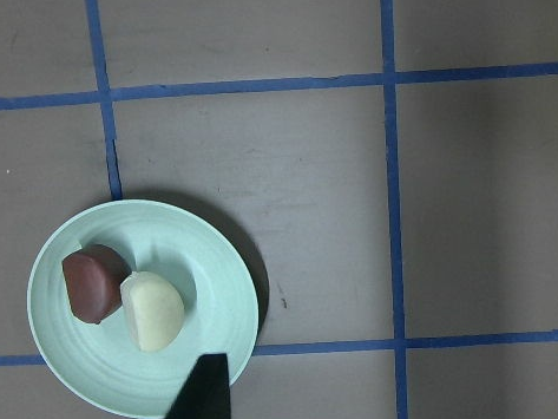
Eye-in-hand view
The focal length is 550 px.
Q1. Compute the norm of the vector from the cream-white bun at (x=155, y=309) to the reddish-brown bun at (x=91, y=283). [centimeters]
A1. 5.8

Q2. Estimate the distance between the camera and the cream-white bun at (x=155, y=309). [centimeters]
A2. 44.7

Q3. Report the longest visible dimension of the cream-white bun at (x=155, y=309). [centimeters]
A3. 6.6

